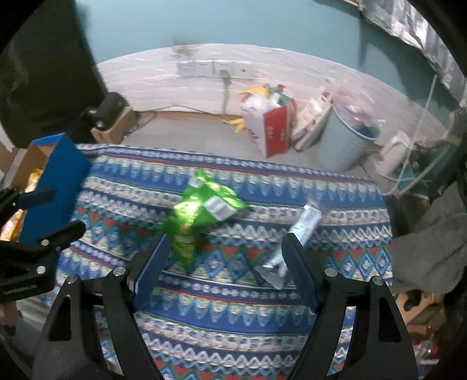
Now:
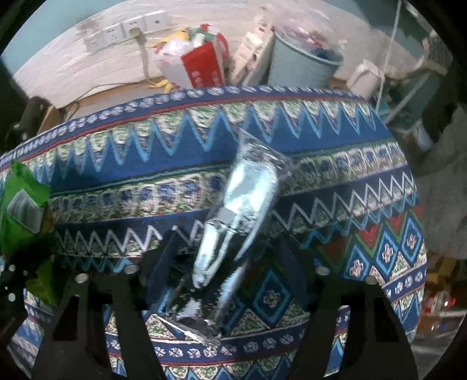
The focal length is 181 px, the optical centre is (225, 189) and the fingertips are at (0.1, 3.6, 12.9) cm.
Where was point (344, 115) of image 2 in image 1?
[358, 192]
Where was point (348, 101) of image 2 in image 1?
[363, 183]
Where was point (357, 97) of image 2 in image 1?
[369, 180]
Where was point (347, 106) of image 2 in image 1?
[361, 186]
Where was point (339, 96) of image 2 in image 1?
[358, 180]
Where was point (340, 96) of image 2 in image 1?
[359, 180]
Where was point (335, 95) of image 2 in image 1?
[356, 179]
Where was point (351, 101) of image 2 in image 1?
[364, 184]
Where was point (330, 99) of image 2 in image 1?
[353, 182]
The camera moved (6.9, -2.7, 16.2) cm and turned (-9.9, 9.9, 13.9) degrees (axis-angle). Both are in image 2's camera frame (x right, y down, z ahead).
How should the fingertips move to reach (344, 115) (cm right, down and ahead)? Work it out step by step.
Same point in image 1: (358, 192)
Lens distortion: too large to triangulate
Depth ≈ 13.4 cm
Right of the camera ≈ 11.3 cm
Down from the camera ≈ -7.0 cm
Offset = (right, down, depth) − fingertips = (11.3, -7.0, 13.4) − (0.1, 3.6, 12.9) = (11.2, -10.6, 0.5) cm
Is that point where the fingertips would close? no
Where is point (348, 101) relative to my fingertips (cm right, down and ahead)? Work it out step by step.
Same point in image 1: (363, 183)
Lens distortion: too large to triangulate
Depth ≈ 13.7 cm
Right of the camera ≈ 12.6 cm
Down from the camera ≈ -9.0 cm
Offset = (right, down, depth) − fingertips = (12.6, -9.0, 13.7) − (0.1, 3.6, 12.9) = (12.5, -12.6, 0.8) cm
Is that point where the fingertips would close? no
